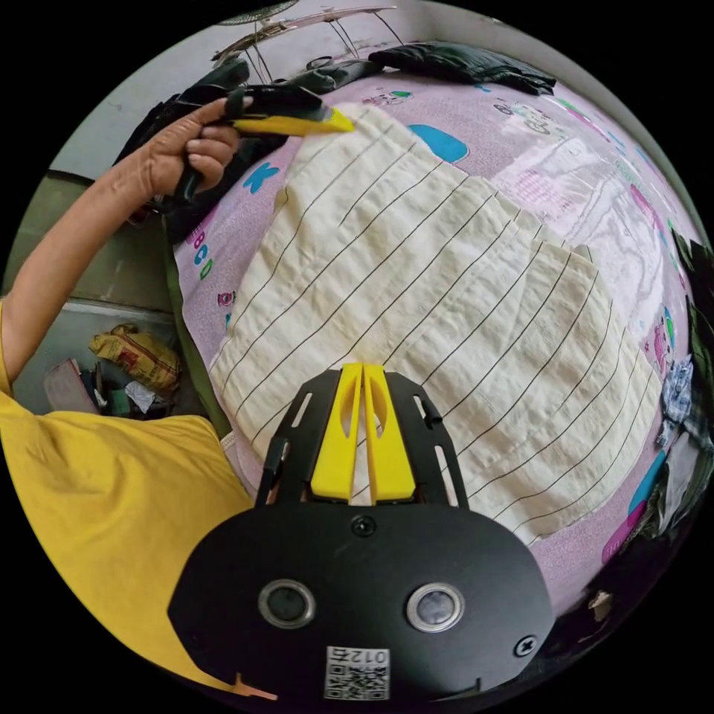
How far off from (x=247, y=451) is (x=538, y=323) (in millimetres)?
331

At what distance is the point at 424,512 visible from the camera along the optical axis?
0.05 meters

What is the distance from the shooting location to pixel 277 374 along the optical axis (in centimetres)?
18.7

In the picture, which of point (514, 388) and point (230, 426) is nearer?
point (514, 388)

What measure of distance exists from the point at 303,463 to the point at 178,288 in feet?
1.69

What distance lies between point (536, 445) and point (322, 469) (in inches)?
6.42

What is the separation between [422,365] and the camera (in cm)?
15.6

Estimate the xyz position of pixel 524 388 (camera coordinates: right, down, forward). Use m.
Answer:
(0.124, 0.017, 0.127)

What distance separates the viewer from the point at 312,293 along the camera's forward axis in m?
0.18

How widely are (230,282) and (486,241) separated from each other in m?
0.35

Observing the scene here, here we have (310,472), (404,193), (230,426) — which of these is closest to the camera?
(310,472)

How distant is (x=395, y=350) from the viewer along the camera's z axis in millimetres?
163

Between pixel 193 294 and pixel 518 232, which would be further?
pixel 193 294

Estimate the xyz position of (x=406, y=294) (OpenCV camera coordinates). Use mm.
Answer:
(38, -57, 160)

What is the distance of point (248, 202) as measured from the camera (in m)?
0.29

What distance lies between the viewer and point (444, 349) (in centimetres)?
15.2

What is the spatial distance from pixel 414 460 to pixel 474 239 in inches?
7.03

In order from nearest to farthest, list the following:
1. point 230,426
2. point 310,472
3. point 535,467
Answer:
point 310,472
point 535,467
point 230,426

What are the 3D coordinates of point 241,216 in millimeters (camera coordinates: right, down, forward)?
(-219, -277, 295)

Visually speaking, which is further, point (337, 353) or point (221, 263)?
point (221, 263)

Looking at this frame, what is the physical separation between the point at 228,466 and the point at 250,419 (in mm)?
155

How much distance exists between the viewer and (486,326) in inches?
5.59

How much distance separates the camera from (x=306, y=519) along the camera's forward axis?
4.5 centimetres
